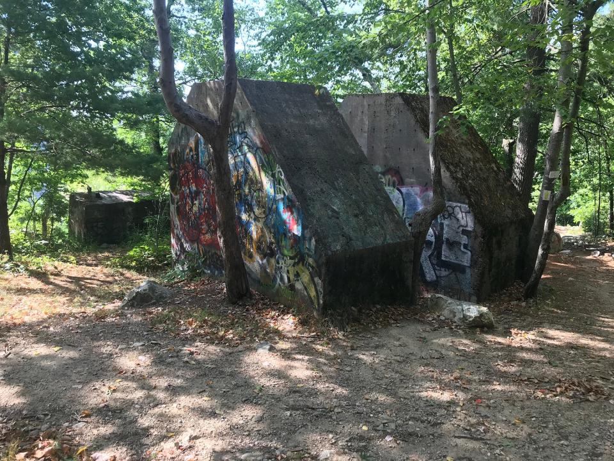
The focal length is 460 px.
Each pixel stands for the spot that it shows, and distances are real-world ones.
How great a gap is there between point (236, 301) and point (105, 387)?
309 cm

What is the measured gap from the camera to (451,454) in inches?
148

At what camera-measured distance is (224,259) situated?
24.7 feet

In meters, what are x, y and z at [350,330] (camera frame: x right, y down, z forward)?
(0.63, 1.45, 6.68)

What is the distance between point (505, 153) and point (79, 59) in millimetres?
11431

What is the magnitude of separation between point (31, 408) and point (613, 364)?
6.63 m

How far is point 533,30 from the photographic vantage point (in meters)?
7.06

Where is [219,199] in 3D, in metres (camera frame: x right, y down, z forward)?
(-1.37, -0.49, 7.20)

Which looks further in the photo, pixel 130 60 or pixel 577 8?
pixel 130 60

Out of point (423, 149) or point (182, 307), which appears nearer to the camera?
point (182, 307)

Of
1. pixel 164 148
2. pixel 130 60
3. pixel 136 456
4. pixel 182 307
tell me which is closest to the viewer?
pixel 136 456

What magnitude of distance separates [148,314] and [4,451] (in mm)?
3776

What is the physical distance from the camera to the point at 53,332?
6.37m

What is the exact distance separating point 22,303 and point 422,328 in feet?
23.1

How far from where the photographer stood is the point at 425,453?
12.4ft

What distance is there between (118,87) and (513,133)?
10.8m

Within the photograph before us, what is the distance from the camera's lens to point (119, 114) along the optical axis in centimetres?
1187

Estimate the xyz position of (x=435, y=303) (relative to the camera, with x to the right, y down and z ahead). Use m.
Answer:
(2.15, 1.22, 7.69)

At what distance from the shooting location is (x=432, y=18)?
7.06m

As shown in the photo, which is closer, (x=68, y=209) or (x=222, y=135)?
(x=222, y=135)

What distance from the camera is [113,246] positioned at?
15750 millimetres

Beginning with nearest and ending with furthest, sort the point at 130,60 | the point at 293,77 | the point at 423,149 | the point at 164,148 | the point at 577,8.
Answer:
1. the point at 577,8
2. the point at 423,149
3. the point at 130,60
4. the point at 293,77
5. the point at 164,148

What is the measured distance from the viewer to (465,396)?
4816 mm
